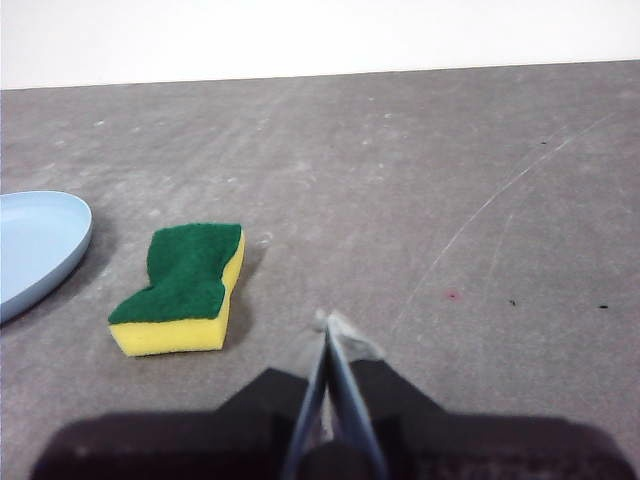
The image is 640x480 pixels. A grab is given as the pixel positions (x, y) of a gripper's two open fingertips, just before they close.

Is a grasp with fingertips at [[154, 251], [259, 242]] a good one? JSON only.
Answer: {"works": false, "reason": "slips"}

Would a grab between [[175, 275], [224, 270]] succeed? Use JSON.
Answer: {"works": false, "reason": "too_narrow"}

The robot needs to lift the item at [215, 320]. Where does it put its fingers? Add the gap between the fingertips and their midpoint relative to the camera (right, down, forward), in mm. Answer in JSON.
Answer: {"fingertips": [[138, 287], [255, 274]], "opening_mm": 86, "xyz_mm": [-96, 31, 330]}

